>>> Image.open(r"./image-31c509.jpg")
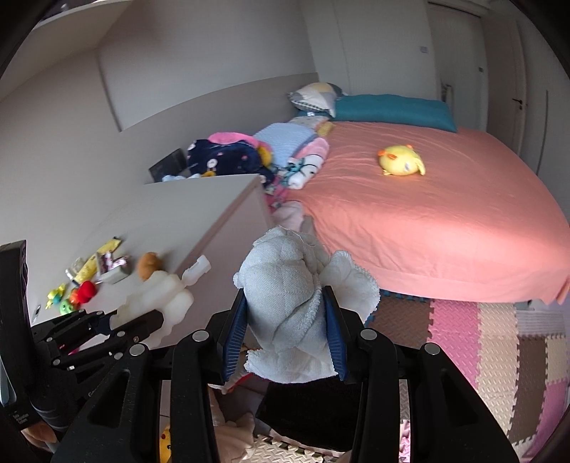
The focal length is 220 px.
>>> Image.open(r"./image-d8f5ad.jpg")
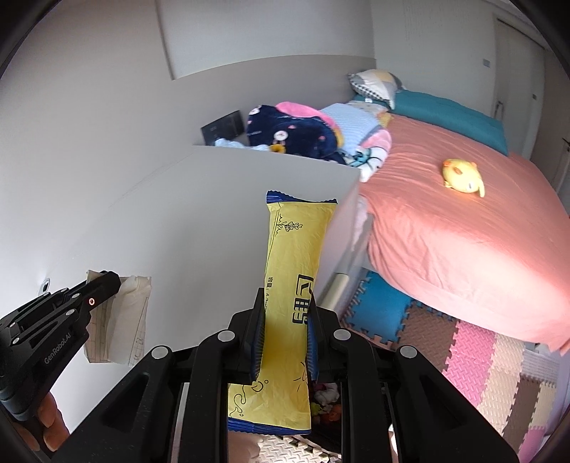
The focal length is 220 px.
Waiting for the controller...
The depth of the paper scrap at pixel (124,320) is 0.129 meters.
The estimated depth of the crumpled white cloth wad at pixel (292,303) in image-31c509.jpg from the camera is 0.096 meters.
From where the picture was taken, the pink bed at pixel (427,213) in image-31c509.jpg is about 0.657 meters away.
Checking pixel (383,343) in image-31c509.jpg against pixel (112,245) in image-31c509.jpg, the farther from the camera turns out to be pixel (112,245) in image-31c509.jpg.
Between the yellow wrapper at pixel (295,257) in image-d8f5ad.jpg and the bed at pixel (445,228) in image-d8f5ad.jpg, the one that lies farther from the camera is the bed.
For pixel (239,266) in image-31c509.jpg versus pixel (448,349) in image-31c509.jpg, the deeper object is pixel (448,349) in image-31c509.jpg.
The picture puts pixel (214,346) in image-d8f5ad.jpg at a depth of 0.070 meters.
